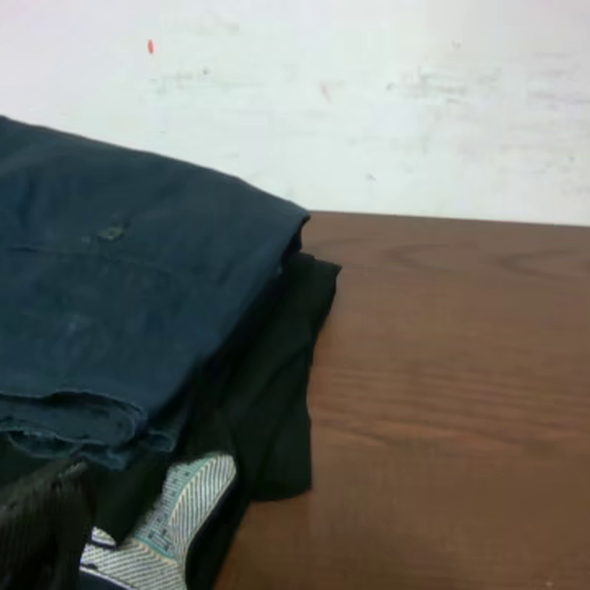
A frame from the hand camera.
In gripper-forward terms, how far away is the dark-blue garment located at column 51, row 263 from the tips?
18.1 cm along the approach axis.
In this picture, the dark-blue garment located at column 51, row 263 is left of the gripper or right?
I'm going with left.
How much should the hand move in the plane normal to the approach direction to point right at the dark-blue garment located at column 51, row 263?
Go 15.2 cm left and 3.3 cm down.
